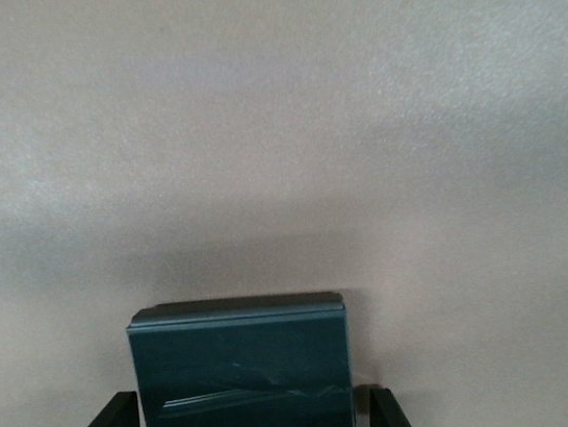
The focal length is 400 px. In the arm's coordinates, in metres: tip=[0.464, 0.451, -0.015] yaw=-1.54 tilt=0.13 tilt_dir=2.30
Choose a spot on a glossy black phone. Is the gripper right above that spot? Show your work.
Glossy black phone: at (242, 396)
Going straight down, the gripper lands at: (254, 398)
Error right in the image ~ 0.001 m
Error up in the image ~ 0.018 m
Image right, in the arm's axes = (cos(yaw), sin(yaw)) = (cos(-1.54), sin(-1.54)) = (0.031, -1.000)
Image up, in the arm's axes = (-sin(yaw), cos(yaw)) = (1.000, 0.031)
Move = error right * image right + error up * image up = 0.001 * (0.031, -1.000) + 0.018 * (1.000, 0.031) = (0.018, 0.000) m
Target = tip + move = (0.464, 0.451) + (0.018, 0.000) = (0.482, 0.451) m
Length of the move = sqrt(0.018**2 + 0.000**2) = 0.018 m
Lined up (within 0.02 m)? 0.018 < 0.02, so yes
